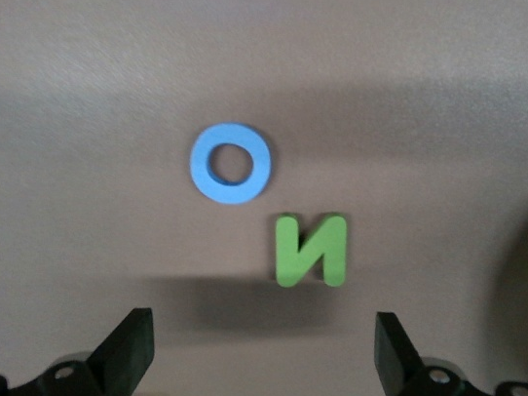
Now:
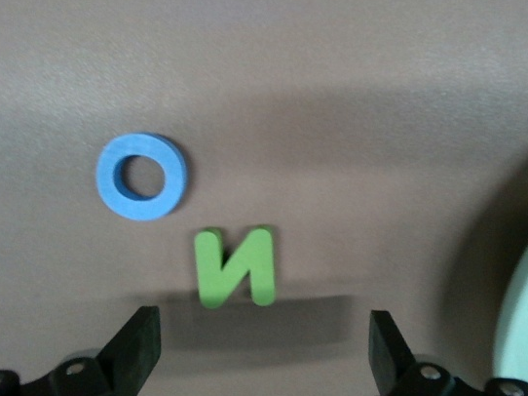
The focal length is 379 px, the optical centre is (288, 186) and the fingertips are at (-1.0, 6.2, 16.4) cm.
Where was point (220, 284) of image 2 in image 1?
[295, 265]
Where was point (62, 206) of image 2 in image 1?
[155, 188]
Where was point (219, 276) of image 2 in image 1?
[295, 258]
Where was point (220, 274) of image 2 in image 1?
[296, 256]
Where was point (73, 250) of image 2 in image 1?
[162, 229]
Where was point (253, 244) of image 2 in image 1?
[329, 230]
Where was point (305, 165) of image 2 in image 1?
[378, 158]
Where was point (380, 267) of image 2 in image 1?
[440, 257]
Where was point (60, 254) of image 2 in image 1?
[150, 232]
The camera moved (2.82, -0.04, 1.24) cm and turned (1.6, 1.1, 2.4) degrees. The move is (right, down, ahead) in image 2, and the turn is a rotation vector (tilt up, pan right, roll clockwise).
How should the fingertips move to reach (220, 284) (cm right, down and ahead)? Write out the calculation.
In image 1: (295, 265)
Lens distortion: small
Without the rotation = (295, 265) rotated by (-1.6, -1.1, -2.4) degrees = (291, 276)
Disparity in x = 291 - 220 = 71 px
Pixels from centre = 291 - 288 = 3 px
Depth = (focal length · move right - pixels from centre · move ahead) / disparity = (379 · 2.82 - 3 · 1.24) / 71 = (1068.78 - 3.72) / 71 = 1065.06 / 71 = 15.0 cm
Right of the camera = (x - centre x) · depth / focal length = (220 - 288) · 15.0 / 379 = -2.7 cm
Down from the camera = (y - centre y) · depth / focal length = (284 - 186) · 15.0 / 379 = 3.9 cm
From the fingertips = (right, down, depth) - fingertips = (-2.7, 3.9, 15.0) - (-1.0, 6.2, 16.4) = (-1.7, -2.3, -1.4) cm
Between the fingers? no
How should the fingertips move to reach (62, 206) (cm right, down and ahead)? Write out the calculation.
In image 1: (155, 188)
Lens distortion: small
Without the rotation = (155, 188) rotated by (-1.6, -1.1, -2.4) degrees = (147, 204)
Disparity in x = 147 - 62 = 85 px
Pixels from centre = 147 - 288 = -141 px
Depth = (focal length · move right - pixels from centre · move ahead) / disparity = (379 · 2.82 - (-141) · 1.24) / 85 = (1068.78 - (-174.84)) / 85 = 1243.62 / 85 = 14.6 cm
Right of the camera = (x - centre x) · depth / focal length = (62 - 288) · 14.6 / 379 = -8.7 cm
Down from the camera = (y - centre y) · depth / focal length = (206 - 186) · 14.6 / 379 = 0.8 cm
From the fingertips = (right, down, depth) - fingertips = (-8.7, 0.8, 14.6) - (-1.0, 6.2, 16.4) = (-7.7, -5.4, -1.8) cm
Between the fingers? no
